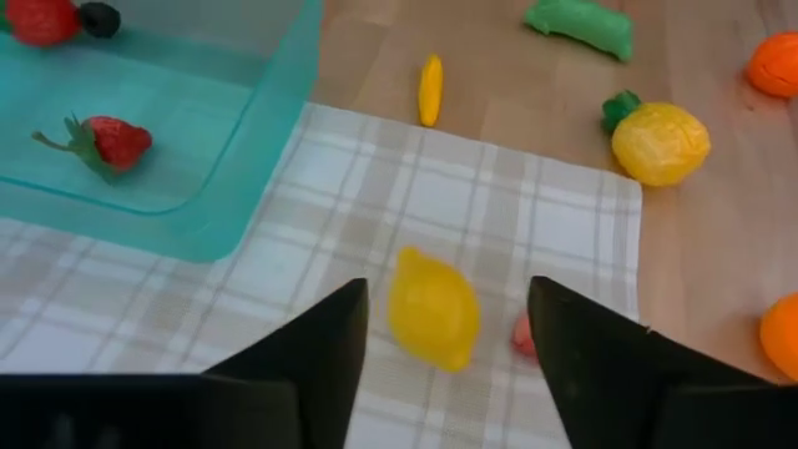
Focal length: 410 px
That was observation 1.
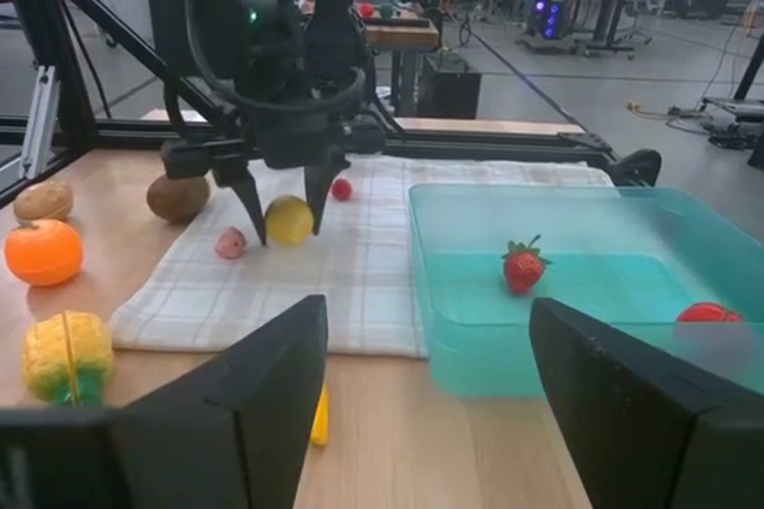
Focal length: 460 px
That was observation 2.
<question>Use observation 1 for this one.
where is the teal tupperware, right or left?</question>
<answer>left</answer>
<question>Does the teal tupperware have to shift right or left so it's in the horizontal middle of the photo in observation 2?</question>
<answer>left</answer>
